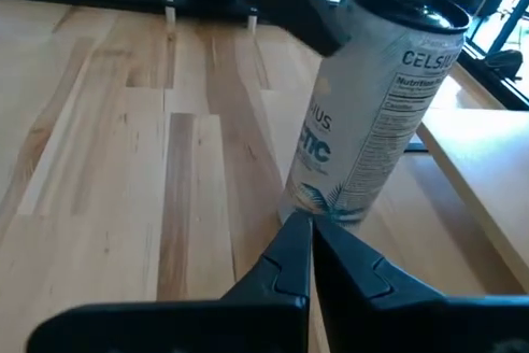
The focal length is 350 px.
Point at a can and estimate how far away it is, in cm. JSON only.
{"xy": [380, 79], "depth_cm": 14.4}
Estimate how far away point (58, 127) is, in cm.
27.6
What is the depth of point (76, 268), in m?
0.198
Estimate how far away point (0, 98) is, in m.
0.288
